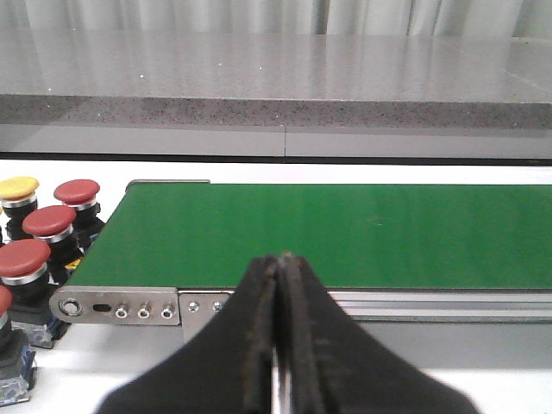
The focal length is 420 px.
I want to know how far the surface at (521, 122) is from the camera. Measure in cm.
approximately 57.5 cm

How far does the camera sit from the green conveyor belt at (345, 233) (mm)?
approximately 335 mm

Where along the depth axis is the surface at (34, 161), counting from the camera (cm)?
approximately 61.2 cm

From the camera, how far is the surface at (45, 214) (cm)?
approximately 34.3 cm

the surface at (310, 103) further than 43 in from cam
no

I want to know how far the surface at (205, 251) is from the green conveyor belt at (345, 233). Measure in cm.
approximately 11.0 cm

